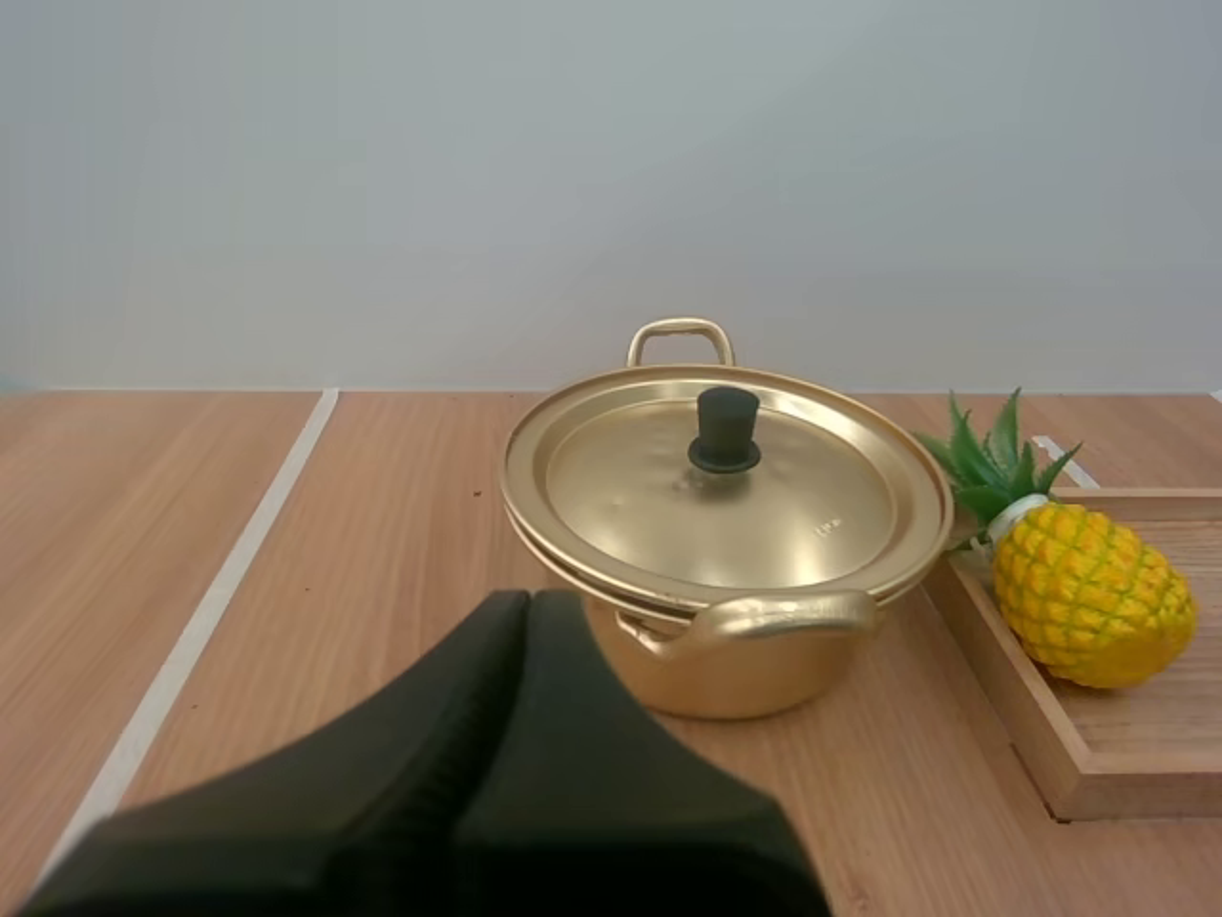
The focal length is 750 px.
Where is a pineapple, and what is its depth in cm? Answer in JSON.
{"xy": [1096, 606], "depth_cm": 25.1}
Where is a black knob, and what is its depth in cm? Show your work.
Pixel: (722, 449)
Edge pixels: (724, 386), (724, 472)
Span in pixels = 472 - 386 = 86 px
Real span: about 3.3 cm
Depth = focal length * real span / span in pixels = 750 * 3.3 / 86 = 28.8 cm
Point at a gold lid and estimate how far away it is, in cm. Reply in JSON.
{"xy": [842, 507], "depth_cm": 27.3}
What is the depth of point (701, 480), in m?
0.278
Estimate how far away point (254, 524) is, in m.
0.363
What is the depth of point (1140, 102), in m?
0.413
